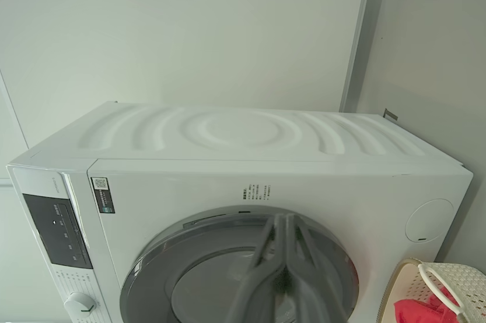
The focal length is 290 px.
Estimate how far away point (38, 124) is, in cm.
85.5
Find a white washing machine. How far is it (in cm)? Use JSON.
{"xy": [154, 185], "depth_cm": 37.3}
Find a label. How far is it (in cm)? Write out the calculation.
Position in the image: (102, 195)
Edge pixels: (99, 177), (107, 213)
Apparent span = sqrt((107 - 99)^2 + (213 - 177)^2) = 37 px
Actual span: about 4.9 cm
Depth = focal length * actual span / apparent span = 290 * 4.9 / 37 = 38.4 cm
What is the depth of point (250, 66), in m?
0.873
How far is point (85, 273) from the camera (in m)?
0.428
